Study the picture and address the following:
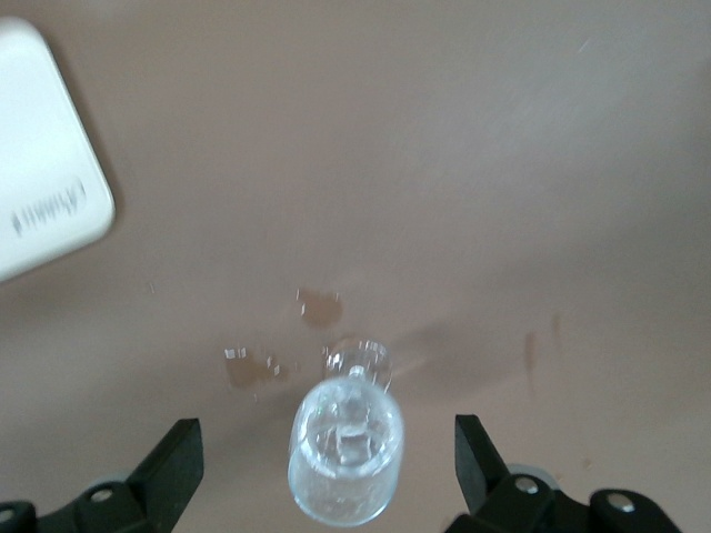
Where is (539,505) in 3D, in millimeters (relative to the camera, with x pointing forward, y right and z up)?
(96, 41, -54)

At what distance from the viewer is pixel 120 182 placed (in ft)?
1.451

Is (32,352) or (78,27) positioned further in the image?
(32,352)

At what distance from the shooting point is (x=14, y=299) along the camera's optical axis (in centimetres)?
45.7

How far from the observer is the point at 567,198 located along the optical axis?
41.9 centimetres

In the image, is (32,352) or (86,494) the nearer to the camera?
(86,494)

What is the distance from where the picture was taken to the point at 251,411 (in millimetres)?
453

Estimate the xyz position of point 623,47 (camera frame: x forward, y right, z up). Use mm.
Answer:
(406, 253, 211)

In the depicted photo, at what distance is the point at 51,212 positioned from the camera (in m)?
0.439

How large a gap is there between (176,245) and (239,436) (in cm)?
21.3

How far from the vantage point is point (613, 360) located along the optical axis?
428mm

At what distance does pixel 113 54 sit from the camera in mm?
433

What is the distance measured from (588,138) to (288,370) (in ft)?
1.239

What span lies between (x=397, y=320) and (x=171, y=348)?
239mm

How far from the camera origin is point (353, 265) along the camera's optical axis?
436 millimetres

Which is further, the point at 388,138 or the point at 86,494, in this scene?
the point at 388,138

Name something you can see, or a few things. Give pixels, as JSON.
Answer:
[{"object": "glass", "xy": [344, 468]}]

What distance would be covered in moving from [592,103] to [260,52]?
0.328 meters
